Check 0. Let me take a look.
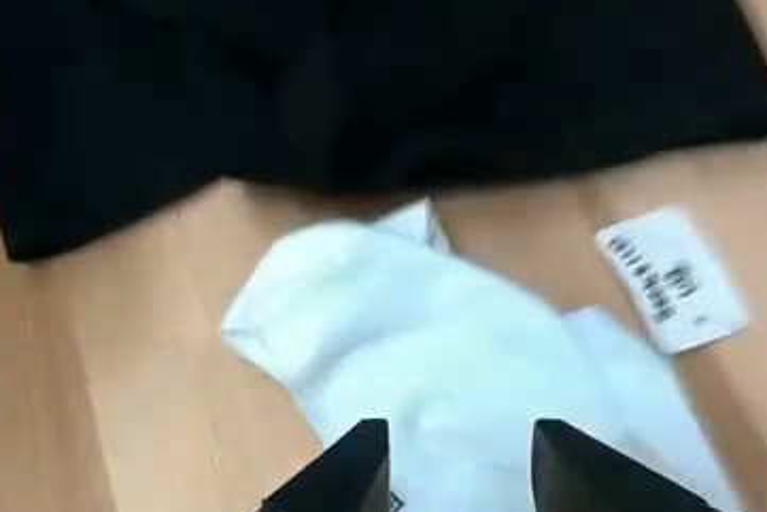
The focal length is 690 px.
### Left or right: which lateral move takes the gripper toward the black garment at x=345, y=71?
Left.

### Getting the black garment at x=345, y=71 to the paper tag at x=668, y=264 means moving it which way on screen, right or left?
Right.

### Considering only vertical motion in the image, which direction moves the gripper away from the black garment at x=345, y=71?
Down.

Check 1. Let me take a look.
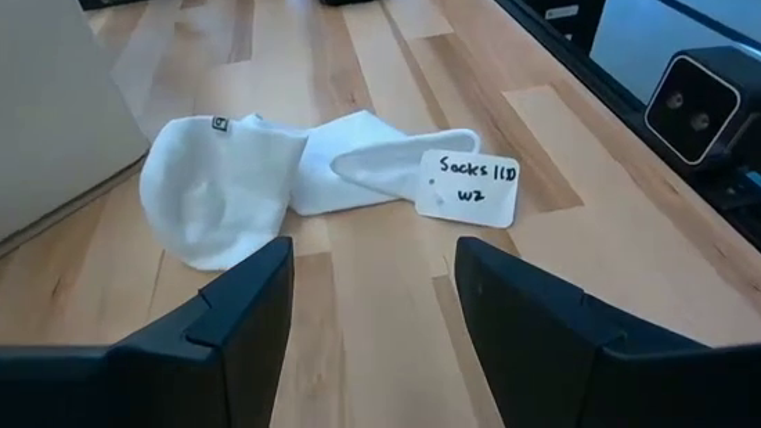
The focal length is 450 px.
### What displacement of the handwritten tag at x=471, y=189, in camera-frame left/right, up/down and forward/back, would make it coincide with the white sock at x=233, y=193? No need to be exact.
Left 12 centimetres, down 0 centimetres, forward 0 centimetres.

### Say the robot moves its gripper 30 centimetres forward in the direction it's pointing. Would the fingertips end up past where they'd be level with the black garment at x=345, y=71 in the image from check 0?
Yes.

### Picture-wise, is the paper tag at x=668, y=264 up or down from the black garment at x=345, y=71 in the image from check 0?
Down.

